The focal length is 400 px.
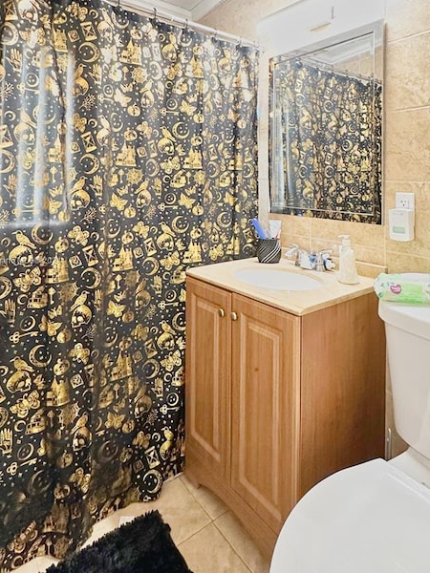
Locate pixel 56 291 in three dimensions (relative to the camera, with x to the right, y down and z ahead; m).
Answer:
(-0.56, 0.01, 1.46)

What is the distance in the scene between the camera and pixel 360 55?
1.40 m

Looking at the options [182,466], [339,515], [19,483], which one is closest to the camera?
[339,515]

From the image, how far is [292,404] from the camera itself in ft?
4.10

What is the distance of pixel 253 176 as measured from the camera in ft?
6.21

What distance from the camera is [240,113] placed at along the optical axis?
1805 mm

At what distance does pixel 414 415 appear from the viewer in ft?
3.88

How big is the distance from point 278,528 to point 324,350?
61 cm

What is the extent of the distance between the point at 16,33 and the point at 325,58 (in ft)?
3.75

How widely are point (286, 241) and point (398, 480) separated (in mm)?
1098

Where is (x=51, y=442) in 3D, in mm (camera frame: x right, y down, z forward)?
(-603, 575, 1564)

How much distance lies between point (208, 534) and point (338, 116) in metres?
1.72

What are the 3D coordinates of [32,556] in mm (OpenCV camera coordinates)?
(-652, 972, 1557)

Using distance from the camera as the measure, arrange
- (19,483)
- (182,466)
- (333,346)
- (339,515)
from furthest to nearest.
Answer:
(182,466) → (19,483) → (333,346) → (339,515)

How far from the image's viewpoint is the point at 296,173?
5.90 feet

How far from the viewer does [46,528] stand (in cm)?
157

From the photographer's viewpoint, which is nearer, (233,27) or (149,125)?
(149,125)

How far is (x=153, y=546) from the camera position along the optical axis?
1.54 metres

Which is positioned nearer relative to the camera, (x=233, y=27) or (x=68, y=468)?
(x=68, y=468)

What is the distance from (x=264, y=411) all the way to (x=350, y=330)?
0.40 m

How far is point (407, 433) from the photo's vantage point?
1.22 metres

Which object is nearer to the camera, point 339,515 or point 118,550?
point 339,515

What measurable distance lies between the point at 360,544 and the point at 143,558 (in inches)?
35.4
